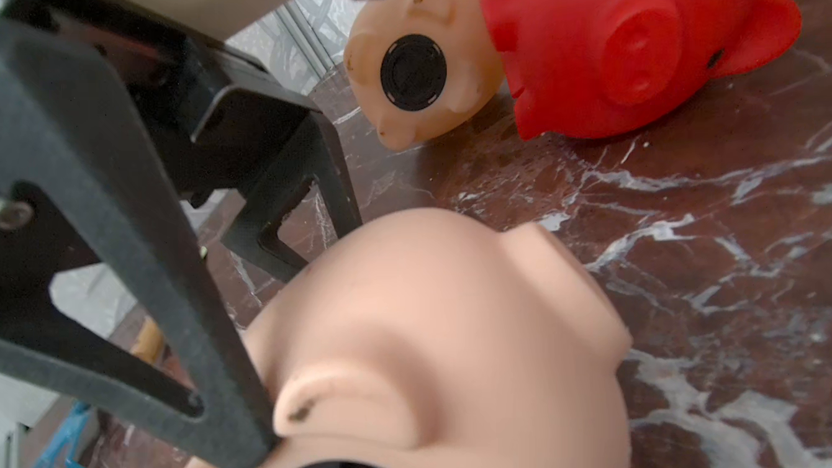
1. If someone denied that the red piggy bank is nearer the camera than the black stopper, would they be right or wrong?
wrong
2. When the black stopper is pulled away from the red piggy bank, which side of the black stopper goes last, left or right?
right
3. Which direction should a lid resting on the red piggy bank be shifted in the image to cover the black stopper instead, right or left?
left
